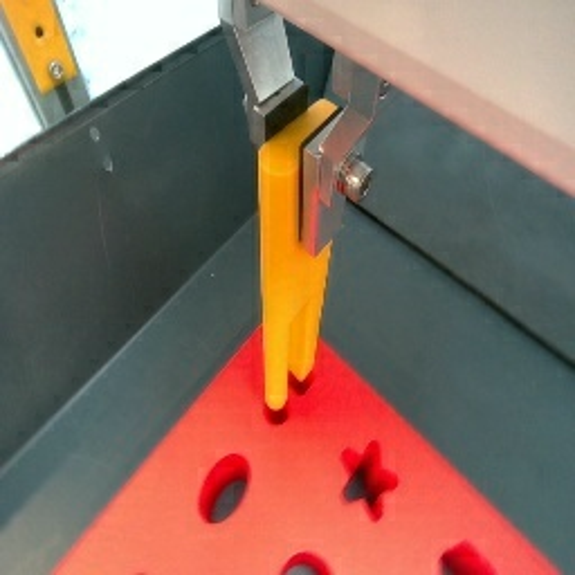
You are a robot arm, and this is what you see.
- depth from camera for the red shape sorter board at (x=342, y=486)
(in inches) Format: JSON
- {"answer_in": 9.0}
